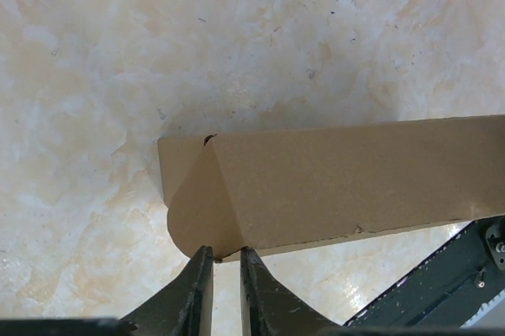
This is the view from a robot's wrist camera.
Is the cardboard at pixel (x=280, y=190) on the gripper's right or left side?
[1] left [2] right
[2]
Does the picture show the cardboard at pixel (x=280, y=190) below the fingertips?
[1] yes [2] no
[2]
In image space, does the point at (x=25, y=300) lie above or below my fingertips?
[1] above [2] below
[2]
